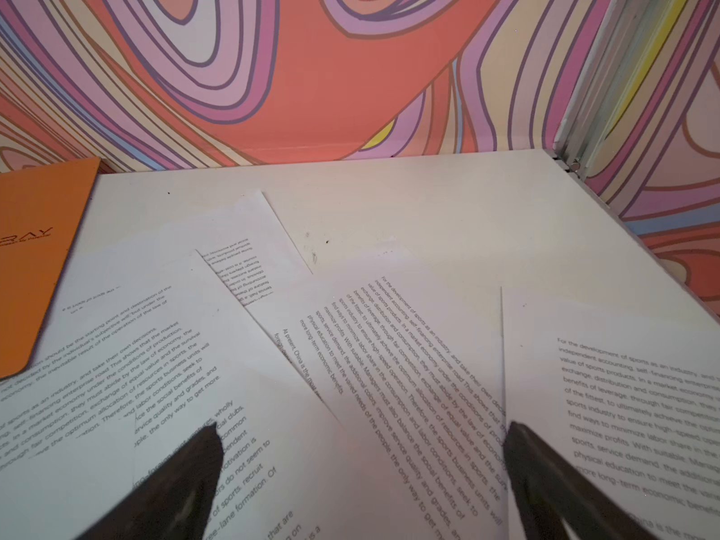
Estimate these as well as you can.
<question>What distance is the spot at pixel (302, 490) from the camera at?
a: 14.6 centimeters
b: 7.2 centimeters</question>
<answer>a</answer>
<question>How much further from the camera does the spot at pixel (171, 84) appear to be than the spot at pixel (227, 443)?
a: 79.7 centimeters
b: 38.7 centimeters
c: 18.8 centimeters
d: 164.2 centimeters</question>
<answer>c</answer>
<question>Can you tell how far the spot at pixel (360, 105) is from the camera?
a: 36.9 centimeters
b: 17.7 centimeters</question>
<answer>a</answer>
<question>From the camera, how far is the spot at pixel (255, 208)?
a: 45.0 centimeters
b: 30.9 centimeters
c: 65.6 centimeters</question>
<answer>b</answer>
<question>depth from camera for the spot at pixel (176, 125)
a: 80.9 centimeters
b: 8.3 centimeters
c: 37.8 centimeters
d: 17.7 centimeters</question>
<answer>c</answer>
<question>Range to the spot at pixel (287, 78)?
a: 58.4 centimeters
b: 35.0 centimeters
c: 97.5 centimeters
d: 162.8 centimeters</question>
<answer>b</answer>
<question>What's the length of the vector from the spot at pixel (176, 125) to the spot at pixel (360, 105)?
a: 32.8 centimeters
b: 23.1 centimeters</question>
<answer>b</answer>
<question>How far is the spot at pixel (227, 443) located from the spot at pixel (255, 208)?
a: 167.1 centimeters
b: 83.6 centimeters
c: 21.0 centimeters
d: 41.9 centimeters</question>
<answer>c</answer>
